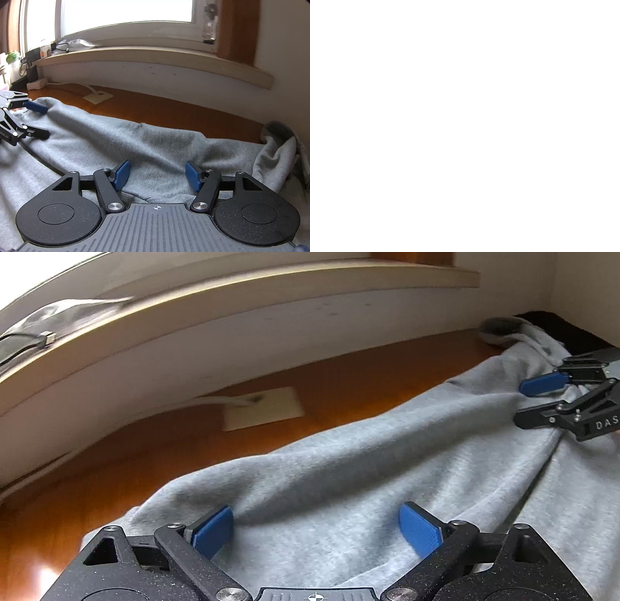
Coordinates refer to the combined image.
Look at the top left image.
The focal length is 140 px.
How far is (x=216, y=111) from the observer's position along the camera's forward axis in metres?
0.30

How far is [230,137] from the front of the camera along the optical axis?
22.7cm

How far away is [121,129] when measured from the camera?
0.17m

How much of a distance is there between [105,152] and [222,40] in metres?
0.26

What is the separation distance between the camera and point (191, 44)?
330 millimetres

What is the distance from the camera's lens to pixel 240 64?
20.4 centimetres

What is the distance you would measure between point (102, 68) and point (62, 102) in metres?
0.14

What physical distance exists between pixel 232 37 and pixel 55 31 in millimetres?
743

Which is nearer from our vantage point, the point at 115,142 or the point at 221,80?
the point at 115,142

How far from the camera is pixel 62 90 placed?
37.8 cm

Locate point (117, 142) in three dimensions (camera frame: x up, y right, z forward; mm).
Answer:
(-14, -44, 152)

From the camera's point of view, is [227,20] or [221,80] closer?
[227,20]

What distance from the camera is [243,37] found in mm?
189

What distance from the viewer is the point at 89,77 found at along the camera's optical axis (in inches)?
15.34

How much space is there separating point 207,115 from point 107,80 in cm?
27.8

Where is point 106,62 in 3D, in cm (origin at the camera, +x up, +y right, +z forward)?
(17.7, -13.6, 34.3)

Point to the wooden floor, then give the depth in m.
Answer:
(174, 110), 0.289 m

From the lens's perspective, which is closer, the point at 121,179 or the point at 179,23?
the point at 121,179
